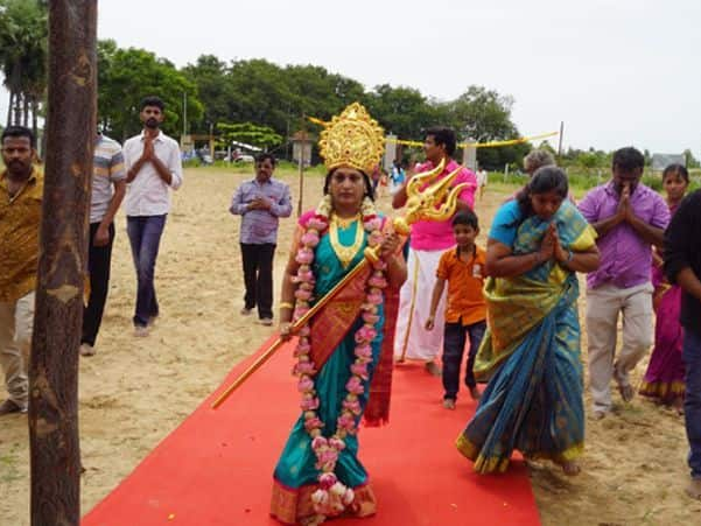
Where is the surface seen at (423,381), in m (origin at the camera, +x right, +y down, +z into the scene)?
(0.62, 1.01, 6.16)

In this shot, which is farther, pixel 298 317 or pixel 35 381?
pixel 298 317

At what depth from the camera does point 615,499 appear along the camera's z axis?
411 cm

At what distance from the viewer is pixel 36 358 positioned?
2.19 metres

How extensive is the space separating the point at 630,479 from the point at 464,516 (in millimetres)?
1298

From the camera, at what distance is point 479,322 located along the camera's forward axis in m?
5.57

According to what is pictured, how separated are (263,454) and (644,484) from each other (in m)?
2.29

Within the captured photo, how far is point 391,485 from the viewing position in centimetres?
406

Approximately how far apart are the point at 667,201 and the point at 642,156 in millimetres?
1070

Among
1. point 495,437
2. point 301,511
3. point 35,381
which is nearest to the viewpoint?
point 35,381

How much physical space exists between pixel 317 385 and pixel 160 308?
537 cm

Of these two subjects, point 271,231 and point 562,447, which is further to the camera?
point 271,231

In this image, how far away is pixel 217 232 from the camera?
1584 centimetres

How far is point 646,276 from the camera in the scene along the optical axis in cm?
538

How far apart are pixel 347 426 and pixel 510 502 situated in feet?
3.41

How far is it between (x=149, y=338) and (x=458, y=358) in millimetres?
3291

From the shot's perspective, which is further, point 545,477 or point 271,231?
point 271,231

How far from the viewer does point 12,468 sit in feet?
13.8

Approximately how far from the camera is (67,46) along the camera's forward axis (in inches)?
81.8

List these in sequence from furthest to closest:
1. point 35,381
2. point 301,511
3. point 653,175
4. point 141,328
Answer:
point 653,175
point 141,328
point 301,511
point 35,381

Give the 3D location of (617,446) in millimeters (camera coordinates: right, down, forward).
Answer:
(1825, 1251, 4947)

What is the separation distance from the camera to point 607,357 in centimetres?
544

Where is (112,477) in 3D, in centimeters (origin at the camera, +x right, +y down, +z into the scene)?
(-133, 120, 411)
